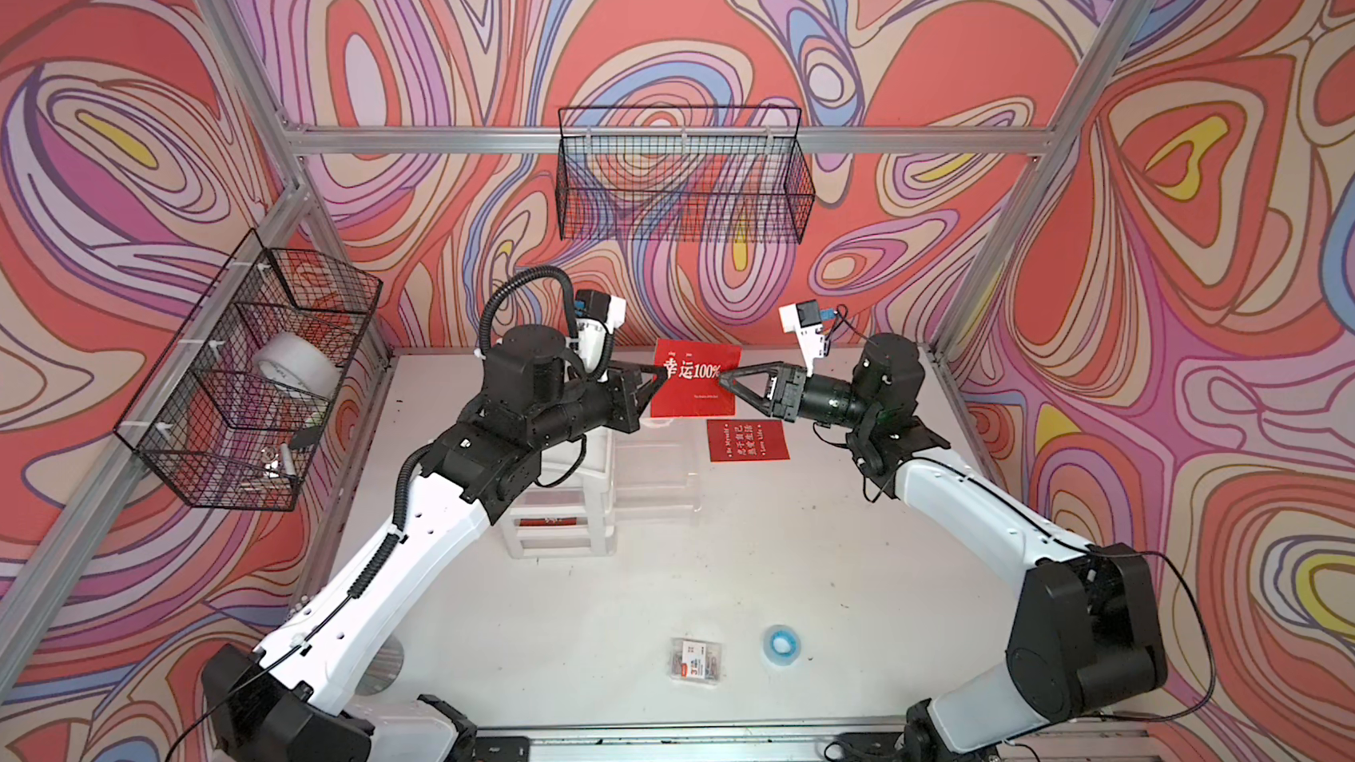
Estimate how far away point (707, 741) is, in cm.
78.3
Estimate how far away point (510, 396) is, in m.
0.512
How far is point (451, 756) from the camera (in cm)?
64.6
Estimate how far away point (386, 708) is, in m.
0.555
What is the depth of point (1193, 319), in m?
0.696
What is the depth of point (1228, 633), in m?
0.662
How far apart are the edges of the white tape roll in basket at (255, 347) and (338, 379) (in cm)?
11.7
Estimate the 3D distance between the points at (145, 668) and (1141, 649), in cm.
97.6
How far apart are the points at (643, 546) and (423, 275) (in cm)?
66.2
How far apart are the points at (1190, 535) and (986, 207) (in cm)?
60.1
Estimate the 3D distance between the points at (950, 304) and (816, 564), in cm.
63.7
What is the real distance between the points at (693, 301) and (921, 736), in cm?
81.5
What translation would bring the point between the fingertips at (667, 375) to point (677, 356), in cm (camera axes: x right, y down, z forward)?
1.2, -2.2, 0.7
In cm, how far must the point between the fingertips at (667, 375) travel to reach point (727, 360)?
11.4
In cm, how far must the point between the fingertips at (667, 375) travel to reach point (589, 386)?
12.0
